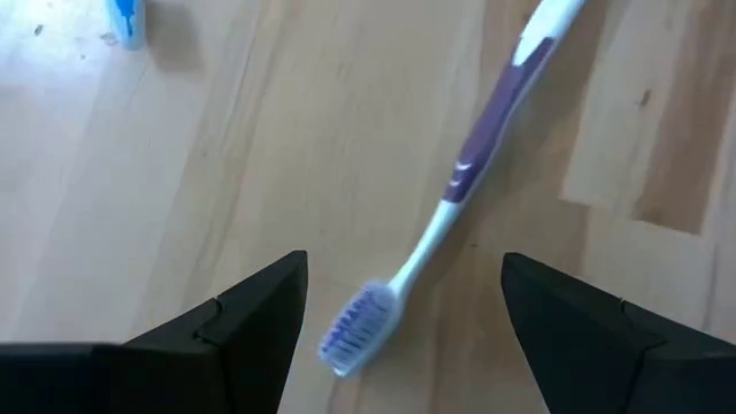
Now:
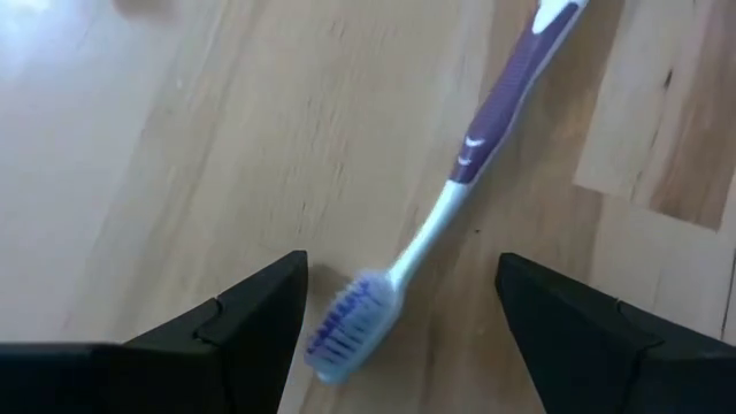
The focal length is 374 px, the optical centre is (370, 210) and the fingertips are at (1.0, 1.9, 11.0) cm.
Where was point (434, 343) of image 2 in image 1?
[439, 343]
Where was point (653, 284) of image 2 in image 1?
[640, 286]
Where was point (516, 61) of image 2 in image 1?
[500, 92]
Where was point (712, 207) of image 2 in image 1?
[692, 214]
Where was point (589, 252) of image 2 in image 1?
[578, 260]
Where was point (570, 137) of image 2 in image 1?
[556, 156]
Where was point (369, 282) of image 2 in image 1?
[374, 291]
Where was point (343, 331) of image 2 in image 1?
[353, 334]
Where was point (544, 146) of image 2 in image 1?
[531, 166]
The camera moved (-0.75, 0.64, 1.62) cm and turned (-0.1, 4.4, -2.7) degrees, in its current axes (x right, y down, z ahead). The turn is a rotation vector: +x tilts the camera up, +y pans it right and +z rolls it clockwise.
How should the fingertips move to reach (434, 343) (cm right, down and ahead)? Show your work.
Match in image 1: (439, 343)
Lens distortion: small
Corrected for the turn = (439, 343) rotated by (0.1, -4.4, 2.7) degrees = (403, 343)
Disparity in x = 403 − 434 = -31 px
Pixels from centre = 403 − 370 = 33 px
Depth = (focal length × move right − pixels from centre × move ahead) / disparity = (374 × (-0.75) − 33 × 1.62) / (-31) = (-280.5 − 53.46) / (-31) = -333.96 / (-31) = 10.8 cm
Right of the camera = (x − centre x) × depth / focal length = (434 − 370) × 10.8 / 374 = 1.8 cm
Down from the camera = (y − centre y) × depth / focal length = (343 − 210) × 10.8 / 374 = 3.8 cm
From the fingertips = (right, down, depth) − fingertips = (1.8, 3.8, 10.8) − (1.0, 1.9, 11.0) = (0.8, 1.9, -0.2) cm
Between the fingers? no
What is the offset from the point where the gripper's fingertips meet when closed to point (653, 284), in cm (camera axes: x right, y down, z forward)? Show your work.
Match in image 1: (640, 286)
Lens distortion: small
Corrected for the turn = (640, 286) rotated by (0.1, -4.4, 2.7) degrees = (595, 293)
Disparity in x = 595 − 653 = -58 px
Pixels from centre = 595 − 370 = 225 px
Depth = (focal length × move right − pixels from centre × move ahead) / disparity = (374 × (-0.75) − 225 × 1.62) / (-58) = (-280.5 − 364.5) / (-58) = -645 / (-58) = 11.1 cm
Right of the camera ≈ 8.6 cm
Down from the camera ≈ 2.3 cm
From the fingertips = (right, down, depth) − fingertips = (8.6, 2.3, 11.1) − (1.0, 1.9, 11.0) = (7.6, 0.4, 0.1) cm
Between the fingers? no
